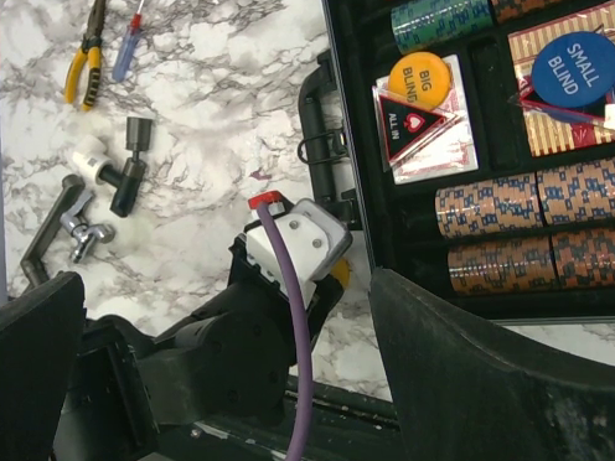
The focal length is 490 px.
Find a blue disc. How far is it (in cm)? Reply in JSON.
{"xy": [577, 70], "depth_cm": 31.1}
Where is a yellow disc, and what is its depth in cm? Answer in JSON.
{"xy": [419, 78], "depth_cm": 38.3}
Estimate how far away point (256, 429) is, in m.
0.540
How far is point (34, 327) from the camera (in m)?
0.111
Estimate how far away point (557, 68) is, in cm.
31.7
